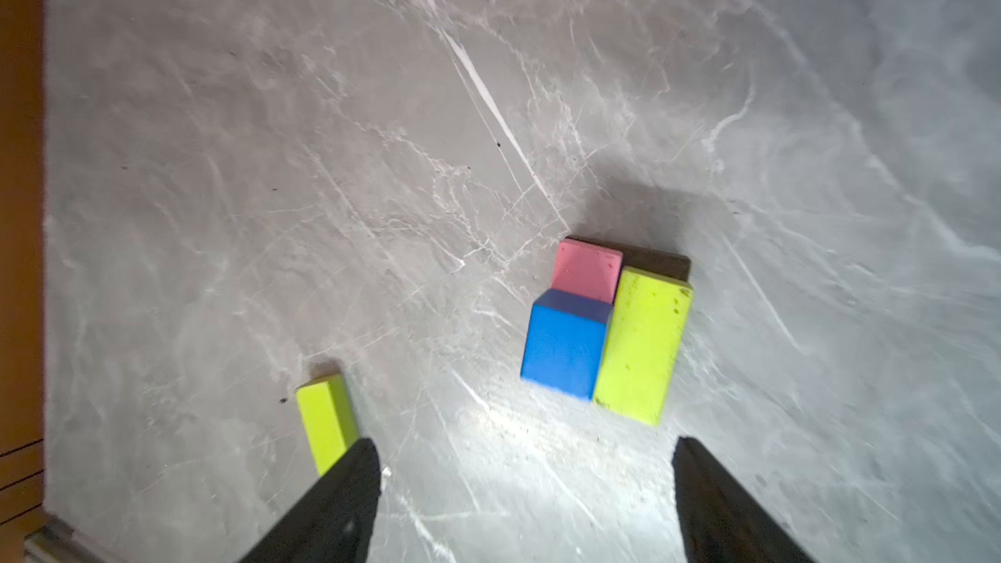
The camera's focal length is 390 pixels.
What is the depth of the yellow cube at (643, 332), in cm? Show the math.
Actual span ~ 6.1 cm
Endpoints: (622, 414), (659, 275)
Span in the image = sqrt((659 - 622)**2 + (414 - 275)**2) = 144 px
Depth = focal length * actual span / span in the image = 390 * 6.1 / 144 = 16.5 cm
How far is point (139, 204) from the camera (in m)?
0.332
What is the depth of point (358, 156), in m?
0.263
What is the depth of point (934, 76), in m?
0.172
